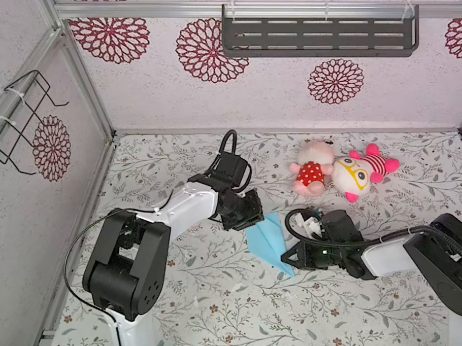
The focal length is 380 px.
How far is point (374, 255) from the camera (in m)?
0.706
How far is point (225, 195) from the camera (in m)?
0.721
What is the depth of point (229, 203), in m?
0.759
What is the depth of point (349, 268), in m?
0.770
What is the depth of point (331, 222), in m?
0.803
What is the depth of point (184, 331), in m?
0.842
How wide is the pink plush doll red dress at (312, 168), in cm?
10.9
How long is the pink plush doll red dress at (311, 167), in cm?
17.5
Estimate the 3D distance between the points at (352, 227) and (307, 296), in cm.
21.8
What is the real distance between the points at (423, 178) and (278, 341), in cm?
63.3
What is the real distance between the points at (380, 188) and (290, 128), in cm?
36.9
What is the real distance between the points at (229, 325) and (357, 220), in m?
0.428
